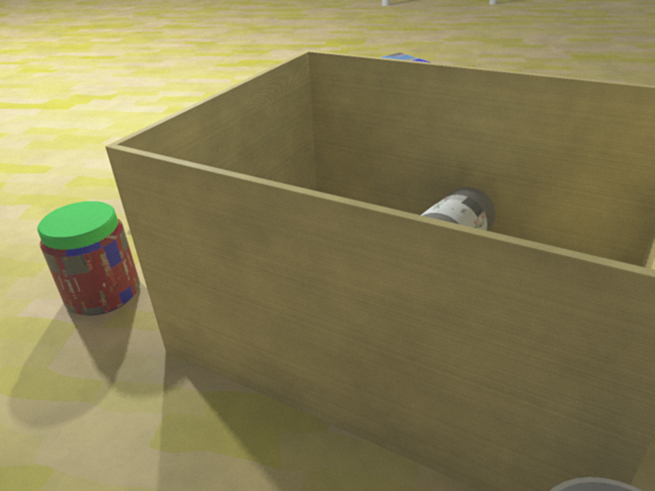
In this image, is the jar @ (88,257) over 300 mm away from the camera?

yep

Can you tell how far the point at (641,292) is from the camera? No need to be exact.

260 mm

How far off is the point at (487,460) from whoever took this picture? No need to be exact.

378 mm

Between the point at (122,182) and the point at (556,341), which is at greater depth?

the point at (122,182)

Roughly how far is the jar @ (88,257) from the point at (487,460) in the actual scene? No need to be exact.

414 mm

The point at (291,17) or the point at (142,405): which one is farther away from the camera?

the point at (291,17)

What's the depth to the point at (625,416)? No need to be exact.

302 mm

